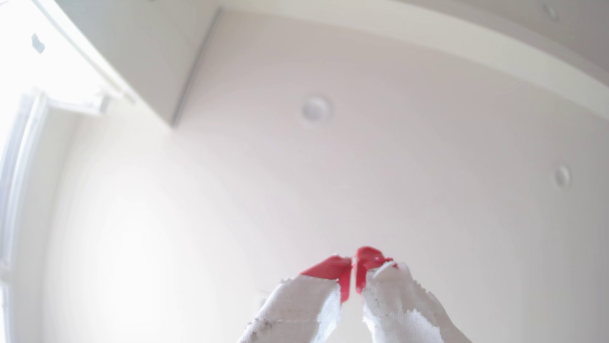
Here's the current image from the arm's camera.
Query: How far is the surface at (x=574, y=59) located from the surface at (x=546, y=300)? Use inches.
Result: 24.0 inches
Query: Please tell me the depth of the surface at (x=449, y=147) as seen from the camera. Use inches.
Result: 33.7 inches
Query: What's the range from the camera to the surface at (x=389, y=210)? Use inches.
Result: 33.4 inches
Query: How much distance separates the camera from the surface at (x=546, y=300)? Use inches.
Result: 31.1 inches
Query: So how far away from us is the surface at (x=198, y=302) in this picture? Use inches.
Result: 33.8 inches
Query: I'd like the distance from the camera to the surface at (x=551, y=236). Use inches.
Result: 31.9 inches
